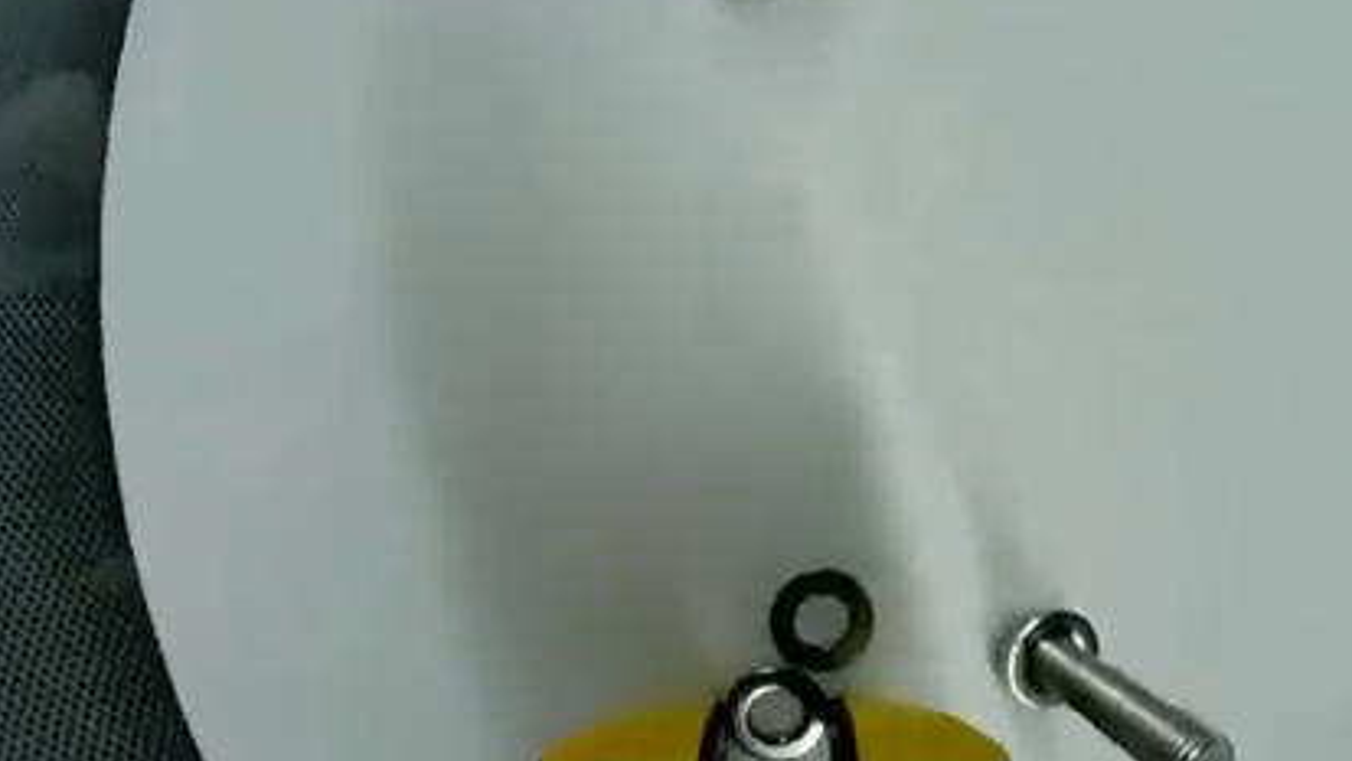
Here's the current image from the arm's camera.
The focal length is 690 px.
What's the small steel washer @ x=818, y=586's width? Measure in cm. 2.0 centimetres
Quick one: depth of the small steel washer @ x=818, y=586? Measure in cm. 12.4 centimetres
